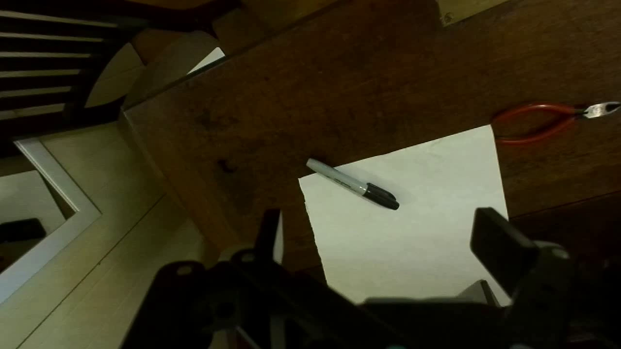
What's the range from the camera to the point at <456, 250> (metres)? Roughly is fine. Roughly 0.51 m from the viewpoint.
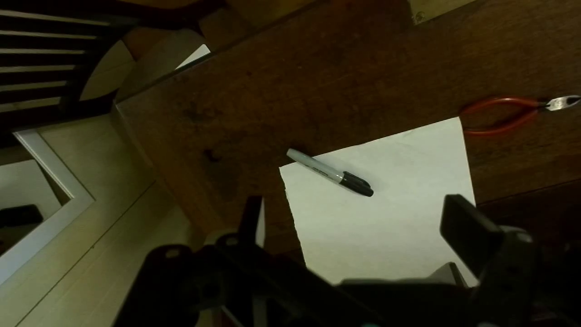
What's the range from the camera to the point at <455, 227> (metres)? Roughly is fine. Roughly 0.15 m from the viewpoint.
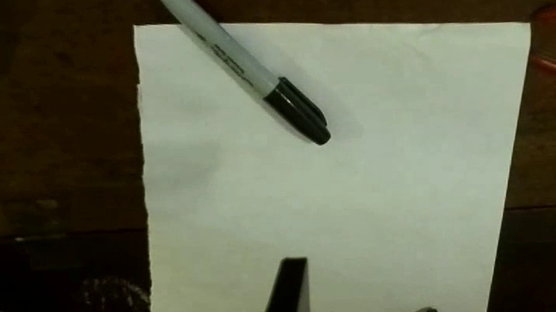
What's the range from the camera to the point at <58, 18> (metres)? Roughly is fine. Roughly 0.39 m from the viewpoint.
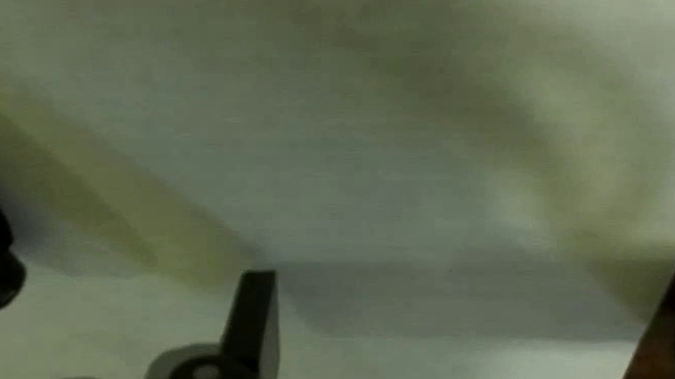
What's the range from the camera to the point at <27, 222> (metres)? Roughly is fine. Roughly 0.15 m from the viewpoint.
